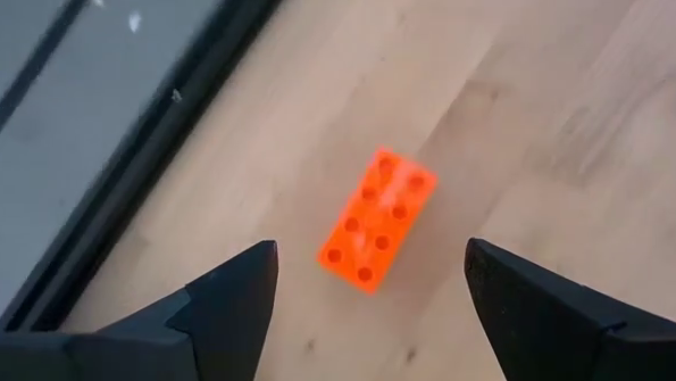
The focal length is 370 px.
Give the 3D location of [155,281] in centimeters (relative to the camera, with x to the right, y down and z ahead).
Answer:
(-10.0, 5.0, 19.9)

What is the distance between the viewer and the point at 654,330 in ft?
0.186

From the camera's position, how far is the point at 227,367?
0.071 metres

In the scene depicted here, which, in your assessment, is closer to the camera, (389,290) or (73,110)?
(389,290)

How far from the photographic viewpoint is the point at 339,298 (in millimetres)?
184

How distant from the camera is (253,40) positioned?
203mm

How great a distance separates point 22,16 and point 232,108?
161mm

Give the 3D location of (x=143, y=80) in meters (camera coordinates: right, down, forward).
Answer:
(-0.112, -0.063, 0.213)

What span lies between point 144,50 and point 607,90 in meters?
0.248

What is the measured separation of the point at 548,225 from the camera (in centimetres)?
17.3

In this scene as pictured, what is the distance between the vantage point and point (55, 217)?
0.217m

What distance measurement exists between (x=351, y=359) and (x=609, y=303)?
13.7 cm

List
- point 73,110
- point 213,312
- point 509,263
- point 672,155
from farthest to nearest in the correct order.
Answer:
point 73,110 > point 672,155 > point 509,263 > point 213,312

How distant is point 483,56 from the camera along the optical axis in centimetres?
18.5

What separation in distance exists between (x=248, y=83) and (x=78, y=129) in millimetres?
109

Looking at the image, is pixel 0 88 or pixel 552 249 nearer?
pixel 552 249

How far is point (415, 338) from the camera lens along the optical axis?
6.94 inches

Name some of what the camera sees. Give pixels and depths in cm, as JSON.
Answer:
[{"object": "orange block", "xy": [378, 220], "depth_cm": 16.7}]
